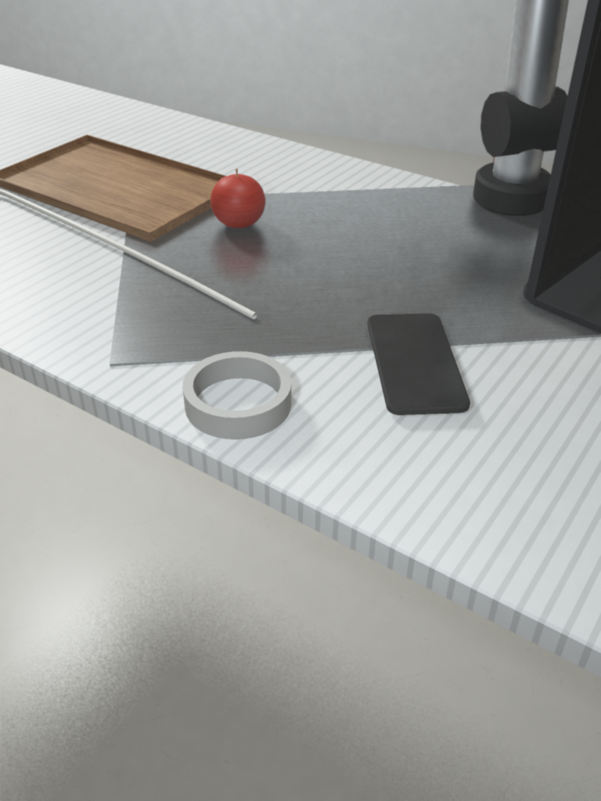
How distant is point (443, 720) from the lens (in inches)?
57.67

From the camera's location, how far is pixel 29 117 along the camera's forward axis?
4.147 feet

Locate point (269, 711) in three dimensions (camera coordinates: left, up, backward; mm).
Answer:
(57, -578, -1477)

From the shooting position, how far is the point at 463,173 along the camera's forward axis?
3.426 meters

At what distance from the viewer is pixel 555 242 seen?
0.627 meters

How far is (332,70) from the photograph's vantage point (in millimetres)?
3579

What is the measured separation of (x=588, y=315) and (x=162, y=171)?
1.979ft

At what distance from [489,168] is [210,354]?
0.493 m

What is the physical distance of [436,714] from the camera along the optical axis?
58.04 inches

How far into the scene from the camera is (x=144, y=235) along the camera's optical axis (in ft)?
3.066

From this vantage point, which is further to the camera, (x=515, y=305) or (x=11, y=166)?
(x=11, y=166)

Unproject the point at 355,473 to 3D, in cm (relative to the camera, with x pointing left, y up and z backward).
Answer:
(-4.4, -5.8, -63.5)

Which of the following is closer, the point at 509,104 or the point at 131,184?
the point at 509,104

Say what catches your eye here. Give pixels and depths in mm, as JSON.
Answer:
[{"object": "tray", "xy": [114, 185], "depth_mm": 1049}, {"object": "phone", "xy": [416, 365], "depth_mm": 731}]

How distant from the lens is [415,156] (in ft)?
11.723

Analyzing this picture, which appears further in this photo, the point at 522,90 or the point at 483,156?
the point at 483,156

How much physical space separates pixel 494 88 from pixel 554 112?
8.898 feet

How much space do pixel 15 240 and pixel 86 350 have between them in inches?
10.21
